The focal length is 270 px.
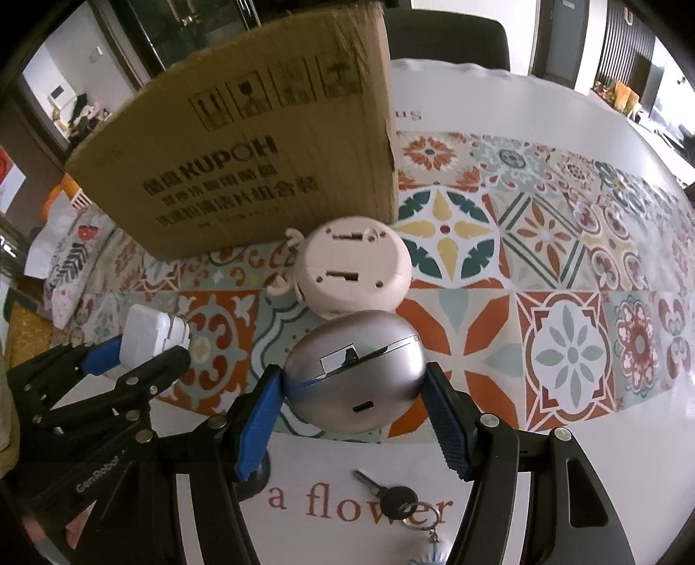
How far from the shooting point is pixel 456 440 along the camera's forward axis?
71mm

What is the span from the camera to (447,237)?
18.8 cm

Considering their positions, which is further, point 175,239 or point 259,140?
point 175,239

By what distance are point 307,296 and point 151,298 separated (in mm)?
188

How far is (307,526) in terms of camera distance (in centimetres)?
12.4

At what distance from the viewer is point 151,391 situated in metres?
0.099

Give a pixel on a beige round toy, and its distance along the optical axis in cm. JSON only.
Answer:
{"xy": [352, 270], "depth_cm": 14.9}

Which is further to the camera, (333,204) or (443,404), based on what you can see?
(333,204)

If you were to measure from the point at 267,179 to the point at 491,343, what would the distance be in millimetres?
172

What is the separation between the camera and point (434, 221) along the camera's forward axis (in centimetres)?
19.4

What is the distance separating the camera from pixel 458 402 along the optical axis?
83 mm

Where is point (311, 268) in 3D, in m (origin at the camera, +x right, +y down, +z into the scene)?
(-0.023, -0.017, 0.150)

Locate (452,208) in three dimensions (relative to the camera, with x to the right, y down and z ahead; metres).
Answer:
(0.082, -0.073, 0.197)

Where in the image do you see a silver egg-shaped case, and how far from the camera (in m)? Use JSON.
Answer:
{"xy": [354, 378], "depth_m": 0.098}

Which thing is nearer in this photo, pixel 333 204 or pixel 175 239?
pixel 333 204

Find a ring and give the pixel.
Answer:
(422, 515)

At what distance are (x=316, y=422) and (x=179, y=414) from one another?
0.141 meters

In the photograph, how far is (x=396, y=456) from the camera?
0.137 meters

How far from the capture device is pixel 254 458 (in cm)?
7.0

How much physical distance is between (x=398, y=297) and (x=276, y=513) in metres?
0.163
